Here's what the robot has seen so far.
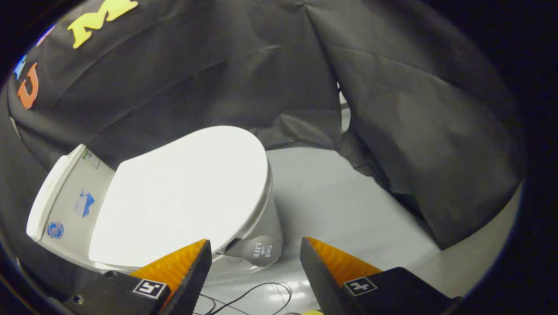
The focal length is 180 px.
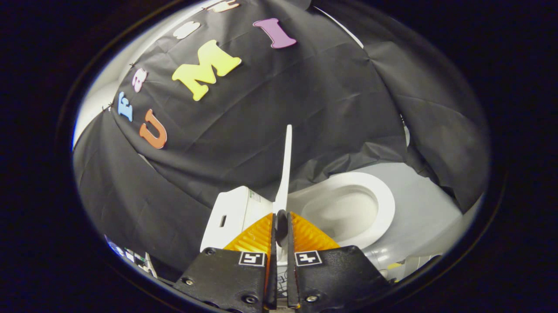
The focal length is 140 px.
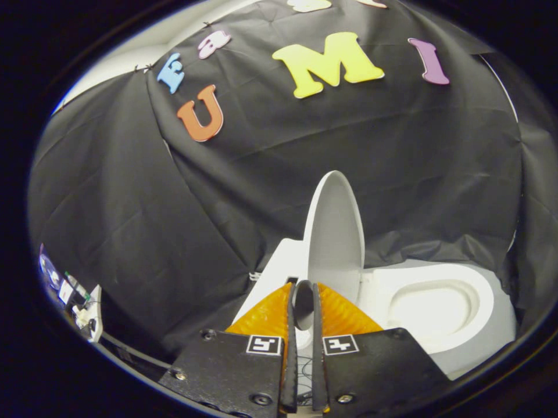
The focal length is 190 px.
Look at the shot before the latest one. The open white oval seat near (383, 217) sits 31.6 cm from the camera.
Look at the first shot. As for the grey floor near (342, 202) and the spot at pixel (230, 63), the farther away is the spot at pixel (230, 63).
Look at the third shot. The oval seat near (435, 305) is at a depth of 33.4 cm.
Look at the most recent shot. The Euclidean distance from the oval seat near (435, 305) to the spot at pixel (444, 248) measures 75.1 cm.
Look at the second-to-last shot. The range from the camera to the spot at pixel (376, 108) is 70.2 cm.
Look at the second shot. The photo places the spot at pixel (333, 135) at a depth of 99.6 cm.
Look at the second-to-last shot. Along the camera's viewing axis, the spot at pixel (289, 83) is 72.5 cm out.
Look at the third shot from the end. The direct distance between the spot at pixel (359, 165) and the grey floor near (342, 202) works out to 22.2 cm.
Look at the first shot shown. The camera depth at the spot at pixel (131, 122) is 74.5 cm.
